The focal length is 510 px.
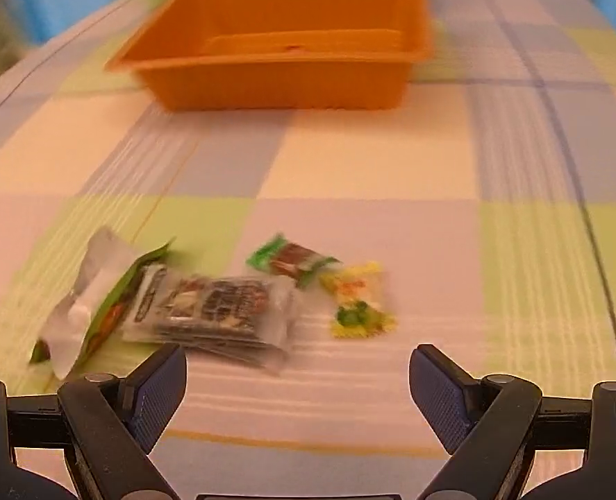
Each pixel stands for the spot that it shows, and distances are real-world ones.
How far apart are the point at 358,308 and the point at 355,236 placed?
6.7 centimetres

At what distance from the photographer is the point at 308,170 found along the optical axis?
1.216 feet

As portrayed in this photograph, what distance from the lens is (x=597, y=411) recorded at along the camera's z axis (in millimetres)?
77

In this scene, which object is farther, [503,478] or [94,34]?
[94,34]

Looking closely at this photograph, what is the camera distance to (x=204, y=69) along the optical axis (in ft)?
1.313

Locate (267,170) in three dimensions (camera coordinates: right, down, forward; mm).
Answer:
(-30, -58, 376)

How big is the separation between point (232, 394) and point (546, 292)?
17.5 cm

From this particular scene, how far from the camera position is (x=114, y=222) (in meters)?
0.348

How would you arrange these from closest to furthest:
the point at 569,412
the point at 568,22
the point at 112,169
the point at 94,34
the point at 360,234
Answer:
1. the point at 569,412
2. the point at 360,234
3. the point at 112,169
4. the point at 568,22
5. the point at 94,34

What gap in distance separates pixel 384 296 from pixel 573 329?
0.343 feet

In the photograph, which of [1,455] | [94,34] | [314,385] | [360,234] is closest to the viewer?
[1,455]

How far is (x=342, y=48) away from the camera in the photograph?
509 mm

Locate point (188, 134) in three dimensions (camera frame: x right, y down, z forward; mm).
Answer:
(-101, -97, 426)

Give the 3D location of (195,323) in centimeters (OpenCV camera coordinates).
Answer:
(-5.5, 3.6, 24.9)

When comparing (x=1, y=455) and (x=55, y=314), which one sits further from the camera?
(x=55, y=314)

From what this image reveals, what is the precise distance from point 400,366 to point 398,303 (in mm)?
40

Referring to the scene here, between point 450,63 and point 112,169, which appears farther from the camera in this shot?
point 450,63

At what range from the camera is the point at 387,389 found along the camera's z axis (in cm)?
23.6

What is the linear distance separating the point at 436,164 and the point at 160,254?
200 mm

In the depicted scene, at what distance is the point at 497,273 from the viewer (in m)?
0.280

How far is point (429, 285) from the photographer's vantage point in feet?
0.922

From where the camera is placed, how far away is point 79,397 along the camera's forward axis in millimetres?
85

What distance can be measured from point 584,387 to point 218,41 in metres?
0.514
